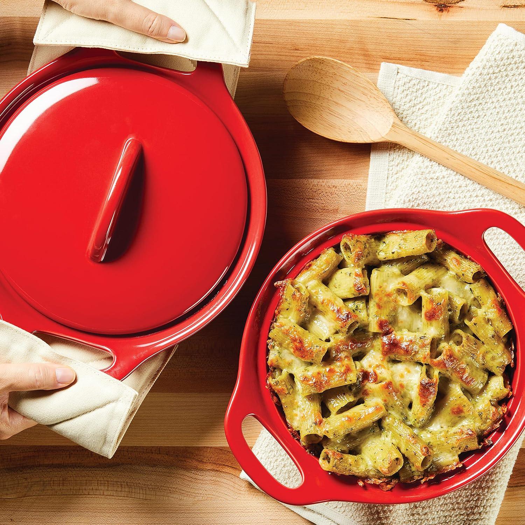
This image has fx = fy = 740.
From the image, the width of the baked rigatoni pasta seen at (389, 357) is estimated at 20.0 cm.
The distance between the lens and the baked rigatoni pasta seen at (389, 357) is 60.1 cm.
